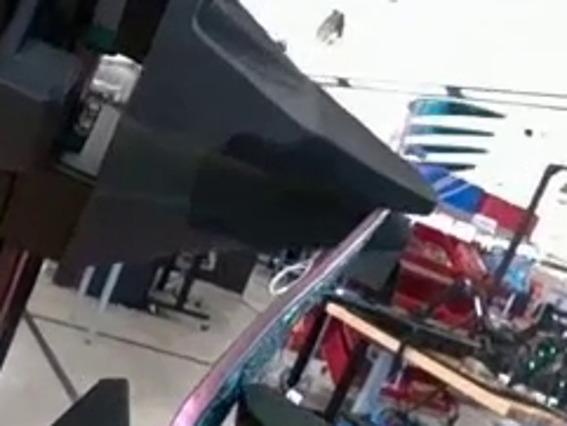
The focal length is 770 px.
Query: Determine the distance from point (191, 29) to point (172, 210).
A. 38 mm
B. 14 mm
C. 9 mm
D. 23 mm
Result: A
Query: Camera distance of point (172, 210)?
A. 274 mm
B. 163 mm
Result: B
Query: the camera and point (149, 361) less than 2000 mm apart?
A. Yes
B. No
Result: B
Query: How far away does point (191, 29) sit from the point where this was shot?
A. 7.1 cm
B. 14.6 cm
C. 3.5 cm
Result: B
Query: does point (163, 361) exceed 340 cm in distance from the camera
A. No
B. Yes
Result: B
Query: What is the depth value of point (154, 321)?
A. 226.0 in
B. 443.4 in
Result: A
